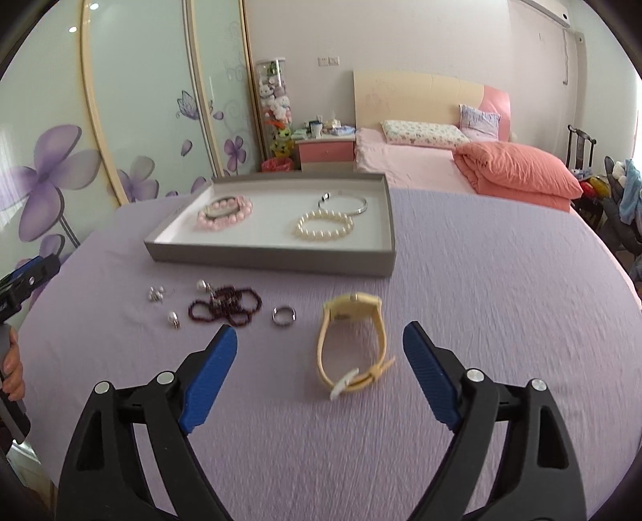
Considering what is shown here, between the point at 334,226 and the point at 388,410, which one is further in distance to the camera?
the point at 334,226

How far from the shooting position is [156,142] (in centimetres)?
90.5

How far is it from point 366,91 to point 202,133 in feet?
4.363

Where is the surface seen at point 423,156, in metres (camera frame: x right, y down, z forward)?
(0.655, -0.657, 1.378)

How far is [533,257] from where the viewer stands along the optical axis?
0.247 m

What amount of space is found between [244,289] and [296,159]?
6.521ft

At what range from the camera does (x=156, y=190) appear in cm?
96.7

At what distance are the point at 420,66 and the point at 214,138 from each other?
1.754 m

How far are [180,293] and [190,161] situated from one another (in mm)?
1267

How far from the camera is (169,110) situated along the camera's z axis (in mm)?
936

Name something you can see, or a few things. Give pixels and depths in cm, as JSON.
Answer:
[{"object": "grey tray", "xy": [272, 260], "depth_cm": 25.5}, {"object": "wardrobe doors", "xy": [132, 119], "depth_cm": 71.2}, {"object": "yellow watch", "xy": [351, 344], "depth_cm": 19.6}]

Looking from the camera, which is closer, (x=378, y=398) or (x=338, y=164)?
(x=378, y=398)

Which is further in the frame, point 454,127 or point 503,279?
point 454,127

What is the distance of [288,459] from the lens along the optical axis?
126 mm

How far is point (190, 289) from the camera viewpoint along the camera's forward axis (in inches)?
10.07

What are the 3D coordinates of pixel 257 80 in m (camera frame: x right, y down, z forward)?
(-0.541, -1.554, 1.683)

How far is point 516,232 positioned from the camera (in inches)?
11.40

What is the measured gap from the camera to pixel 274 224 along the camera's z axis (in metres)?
0.338
